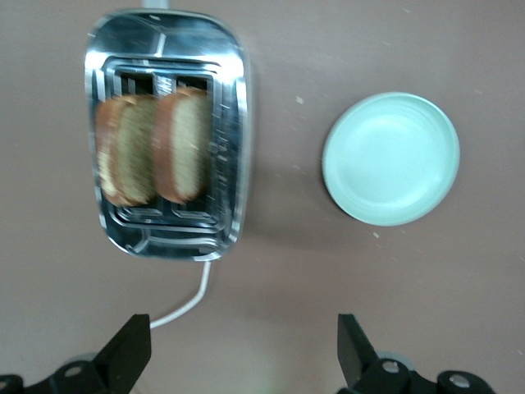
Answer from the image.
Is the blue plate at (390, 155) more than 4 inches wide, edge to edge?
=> Yes.
